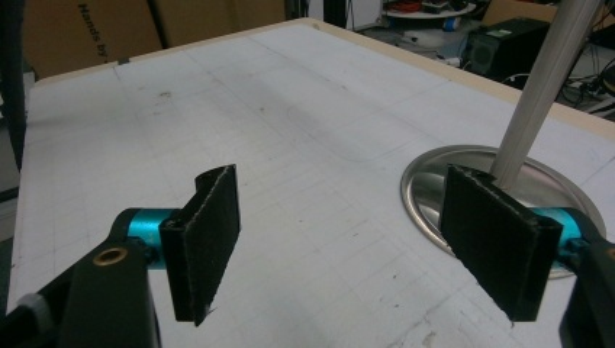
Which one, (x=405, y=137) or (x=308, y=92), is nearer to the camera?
(x=405, y=137)

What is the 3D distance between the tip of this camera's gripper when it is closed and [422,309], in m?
0.13

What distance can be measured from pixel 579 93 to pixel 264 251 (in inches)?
78.17

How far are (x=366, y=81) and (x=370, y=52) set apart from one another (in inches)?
4.50

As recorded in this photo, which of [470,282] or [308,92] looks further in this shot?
[308,92]

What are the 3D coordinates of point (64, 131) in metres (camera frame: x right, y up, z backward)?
(-0.298, 0.052, -0.384)

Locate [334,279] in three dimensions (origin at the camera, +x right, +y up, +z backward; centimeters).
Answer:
(1.8, -7.1, -21.1)

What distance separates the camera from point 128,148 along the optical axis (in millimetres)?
346

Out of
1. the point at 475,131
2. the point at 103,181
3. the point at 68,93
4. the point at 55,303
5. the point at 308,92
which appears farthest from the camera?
the point at 68,93

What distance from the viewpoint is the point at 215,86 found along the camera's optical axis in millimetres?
461

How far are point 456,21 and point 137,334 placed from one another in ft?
9.14

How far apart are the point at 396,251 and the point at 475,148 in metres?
0.15

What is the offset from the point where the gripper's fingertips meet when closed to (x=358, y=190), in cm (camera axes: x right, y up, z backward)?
(3.6, -0.8, -16.2)

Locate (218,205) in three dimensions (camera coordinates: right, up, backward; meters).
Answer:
(-0.024, -0.009, -0.085)

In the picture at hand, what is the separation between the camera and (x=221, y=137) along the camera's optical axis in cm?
35.5

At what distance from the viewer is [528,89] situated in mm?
194

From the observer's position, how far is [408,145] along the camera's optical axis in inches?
12.66

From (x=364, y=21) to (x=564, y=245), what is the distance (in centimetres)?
259.1

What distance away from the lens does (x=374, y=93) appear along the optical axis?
41.4 cm

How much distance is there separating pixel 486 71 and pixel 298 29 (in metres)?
1.23

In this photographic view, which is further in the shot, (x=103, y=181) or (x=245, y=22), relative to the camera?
(x=245, y=22)

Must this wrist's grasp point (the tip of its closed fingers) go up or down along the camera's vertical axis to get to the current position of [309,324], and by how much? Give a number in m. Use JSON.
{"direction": "down", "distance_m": 0.084}

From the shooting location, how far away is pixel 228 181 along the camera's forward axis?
95 mm

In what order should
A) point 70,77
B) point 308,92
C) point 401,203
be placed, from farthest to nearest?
point 70,77
point 308,92
point 401,203

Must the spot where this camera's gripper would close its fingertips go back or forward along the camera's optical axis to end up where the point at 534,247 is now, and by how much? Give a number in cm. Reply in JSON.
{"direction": "back", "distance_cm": 4.6}

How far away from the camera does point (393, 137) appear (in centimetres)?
33.5

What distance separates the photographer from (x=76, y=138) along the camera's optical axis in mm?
371
